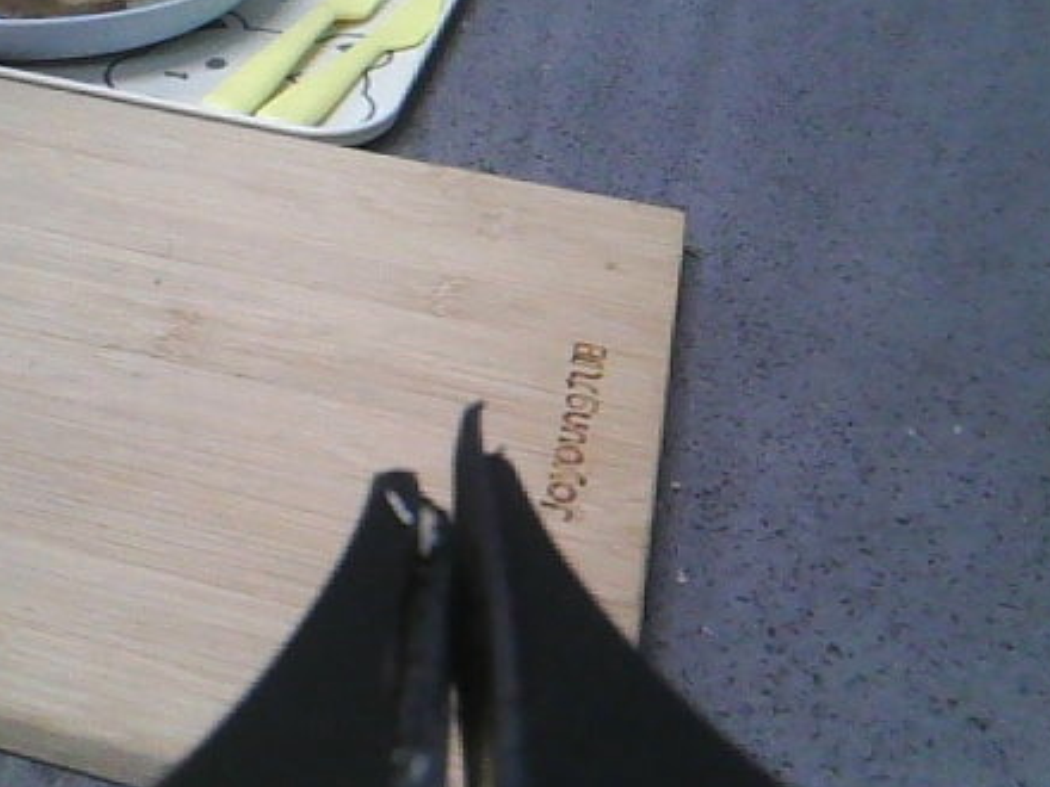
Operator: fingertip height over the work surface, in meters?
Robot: 0.153 m
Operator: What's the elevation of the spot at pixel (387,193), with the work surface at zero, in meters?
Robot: 0.017 m
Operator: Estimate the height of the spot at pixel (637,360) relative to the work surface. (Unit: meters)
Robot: 0.017 m
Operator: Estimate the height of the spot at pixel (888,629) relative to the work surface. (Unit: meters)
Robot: 0.000 m
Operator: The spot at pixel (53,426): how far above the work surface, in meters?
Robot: 0.016 m
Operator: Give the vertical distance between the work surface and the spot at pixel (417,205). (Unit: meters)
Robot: 0.018 m
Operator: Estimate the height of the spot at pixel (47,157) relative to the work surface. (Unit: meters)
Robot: 0.016 m
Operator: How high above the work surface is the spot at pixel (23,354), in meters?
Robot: 0.016 m
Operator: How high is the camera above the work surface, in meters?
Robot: 0.246 m
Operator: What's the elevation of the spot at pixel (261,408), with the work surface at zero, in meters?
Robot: 0.016 m
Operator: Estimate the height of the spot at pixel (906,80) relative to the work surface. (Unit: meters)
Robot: 0.000 m
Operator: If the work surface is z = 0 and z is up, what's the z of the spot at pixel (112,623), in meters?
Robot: 0.015 m
